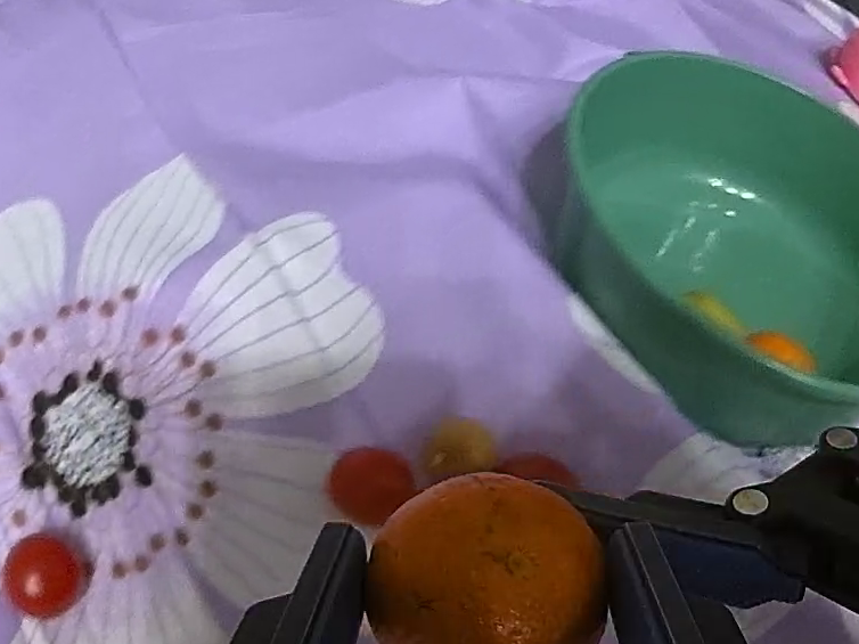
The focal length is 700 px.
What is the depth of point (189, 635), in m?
0.197
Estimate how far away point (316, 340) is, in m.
0.251
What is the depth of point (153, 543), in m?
0.209
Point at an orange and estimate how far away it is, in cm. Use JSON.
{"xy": [485, 573], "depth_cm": 10.3}
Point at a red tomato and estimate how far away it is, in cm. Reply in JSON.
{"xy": [42, 573], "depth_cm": 17.6}
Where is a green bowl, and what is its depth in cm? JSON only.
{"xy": [720, 182], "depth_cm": 36.9}
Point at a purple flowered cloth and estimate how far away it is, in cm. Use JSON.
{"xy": [93, 260], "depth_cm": 23.7}
